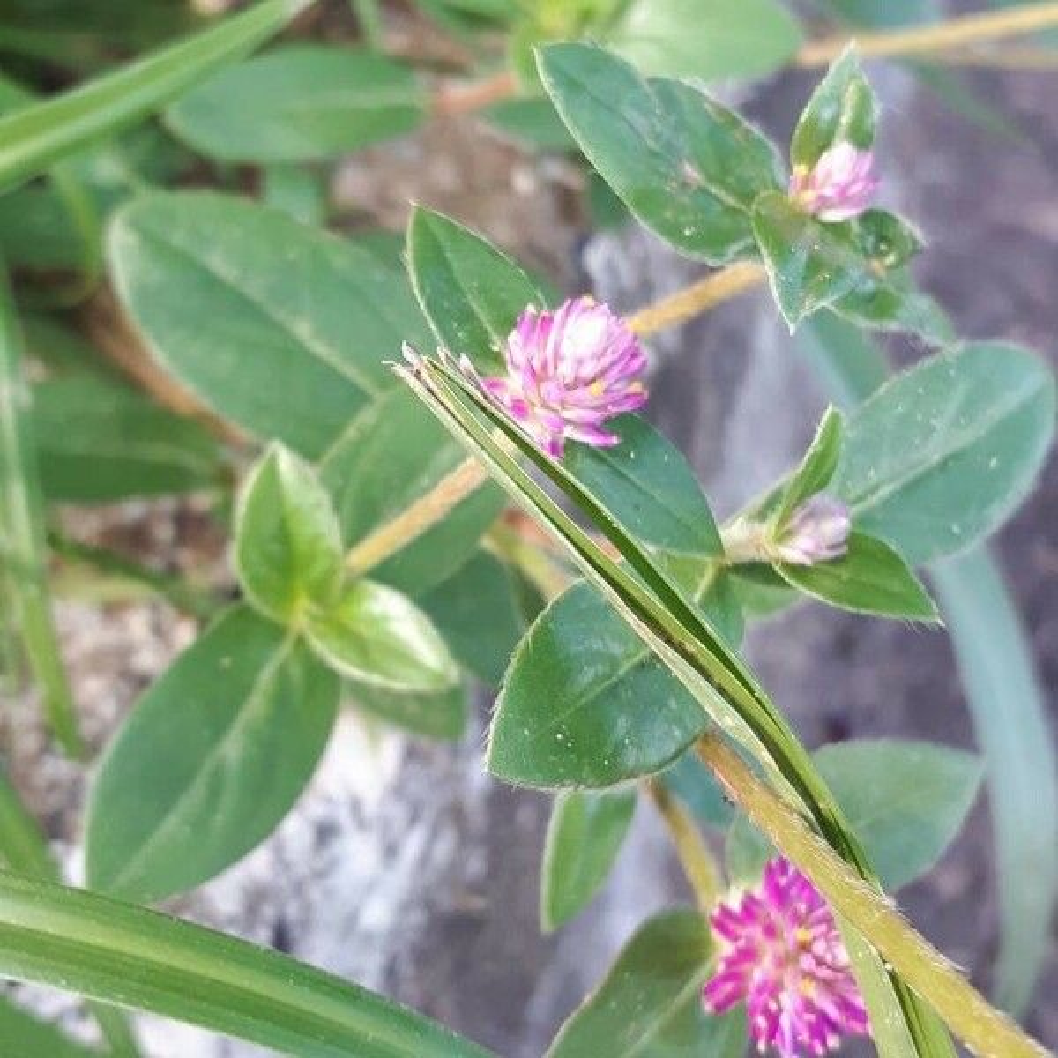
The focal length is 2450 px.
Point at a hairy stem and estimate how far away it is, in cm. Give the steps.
Position in the image: (417, 517)
Edge pixels: (350, 570), (482, 468)
Size in the image = √((482 − 350)² + (570 − 468)²) = 167 px
True size ≈ 1.8 cm
Distance from the camera = focal length × true size / size in the image = 2450 × 1.8 / 167 = 26.4 cm
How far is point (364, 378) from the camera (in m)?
0.320
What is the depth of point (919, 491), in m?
0.268
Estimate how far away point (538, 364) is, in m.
0.231
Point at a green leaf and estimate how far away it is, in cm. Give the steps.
Position in the image: (683, 662)
Edge pixels: (434, 360), (947, 1053)
Size in the image = √((947 − 434)² + (1053 − 360)²) = 862 px
True size ≈ 7.7 cm
Distance from the camera = focal length × true size / size in the image = 2450 × 7.7 / 862 = 21.9 cm
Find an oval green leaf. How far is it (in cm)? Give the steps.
Position in the image: (261, 312)
Edge pixels: (113, 228), (392, 383)
Size in the image = √((392 − 113)² + (383 − 228)²) = 319 px
True size ≈ 4.2 cm
Distance from the camera = focal length × true size / size in the image = 2450 × 4.2 / 319 = 32.3 cm
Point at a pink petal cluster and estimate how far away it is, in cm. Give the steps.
Position in the image: (570, 374)
Edge pixels: (515, 420), (628, 327)
Size in the image = √((628 − 515)² + (420 − 327)²) = 146 px
True size ≈ 1.4 cm
Distance from the camera = focal length × true size / size in the image = 2450 × 1.4 / 146 = 23.5 cm
